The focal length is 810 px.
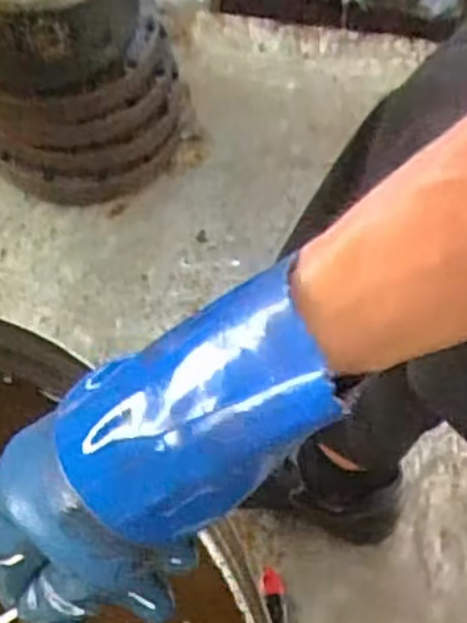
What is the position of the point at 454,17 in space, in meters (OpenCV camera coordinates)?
(0.358, -0.465, 1.374)

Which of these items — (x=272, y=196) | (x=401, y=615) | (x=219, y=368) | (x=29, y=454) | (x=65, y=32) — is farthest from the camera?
(x=272, y=196)

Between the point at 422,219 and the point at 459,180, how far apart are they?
0.81 inches

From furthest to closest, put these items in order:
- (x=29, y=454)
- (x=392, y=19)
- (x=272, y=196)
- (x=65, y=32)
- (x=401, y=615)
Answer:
(x=392, y=19) → (x=272, y=196) → (x=65, y=32) → (x=401, y=615) → (x=29, y=454)

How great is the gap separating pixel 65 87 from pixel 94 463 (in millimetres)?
805

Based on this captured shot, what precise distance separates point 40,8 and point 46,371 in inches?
21.49

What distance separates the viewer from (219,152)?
1193mm

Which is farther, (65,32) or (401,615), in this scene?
(65,32)

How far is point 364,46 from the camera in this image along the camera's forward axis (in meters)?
1.29

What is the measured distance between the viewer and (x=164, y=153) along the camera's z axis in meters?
1.18

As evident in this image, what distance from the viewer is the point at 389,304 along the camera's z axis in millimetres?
311

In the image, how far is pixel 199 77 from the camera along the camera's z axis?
1.27 m

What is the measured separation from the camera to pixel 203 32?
1.31 meters

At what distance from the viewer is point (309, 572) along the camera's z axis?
796mm

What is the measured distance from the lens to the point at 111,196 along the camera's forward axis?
3.705ft

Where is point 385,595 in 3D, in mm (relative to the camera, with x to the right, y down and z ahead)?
(155, 289, 783)

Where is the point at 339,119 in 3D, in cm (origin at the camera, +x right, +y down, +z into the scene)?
(15.9, -27.9, 125.4)

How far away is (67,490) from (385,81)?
3.712 feet

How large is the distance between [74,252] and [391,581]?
56.5 centimetres

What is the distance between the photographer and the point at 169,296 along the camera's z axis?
1061 mm

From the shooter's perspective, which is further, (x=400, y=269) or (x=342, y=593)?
(x=342, y=593)

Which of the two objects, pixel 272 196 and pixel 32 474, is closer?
pixel 32 474

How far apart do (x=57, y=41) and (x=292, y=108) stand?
1.383 feet
